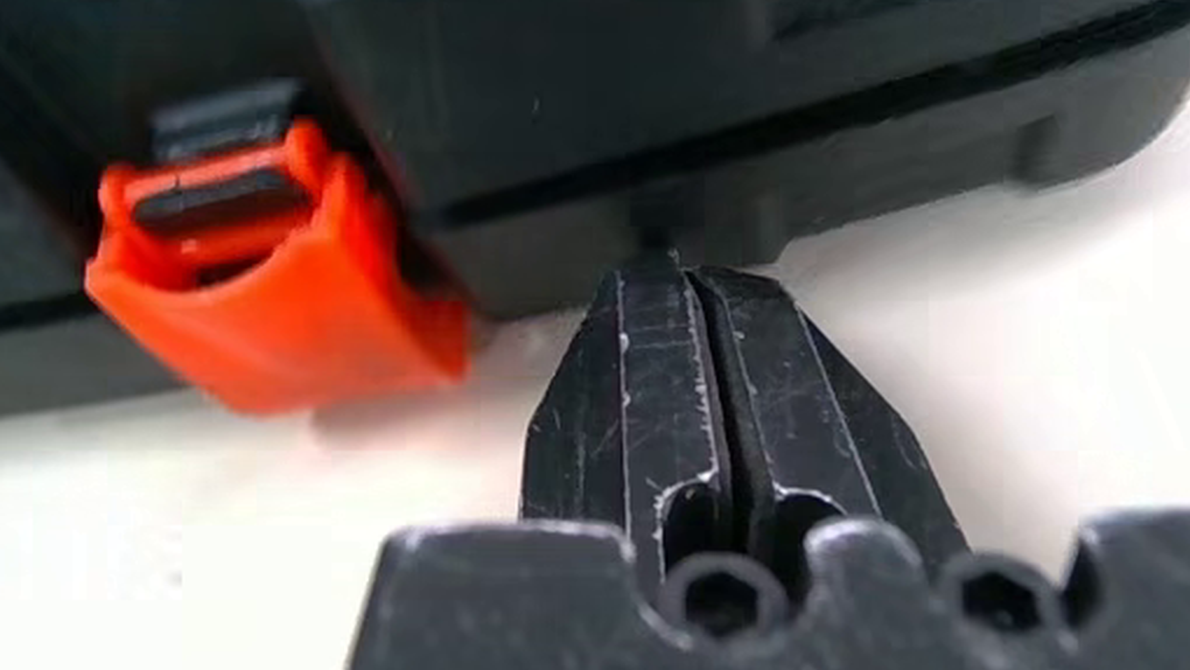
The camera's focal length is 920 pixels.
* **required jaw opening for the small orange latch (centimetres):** 2.7
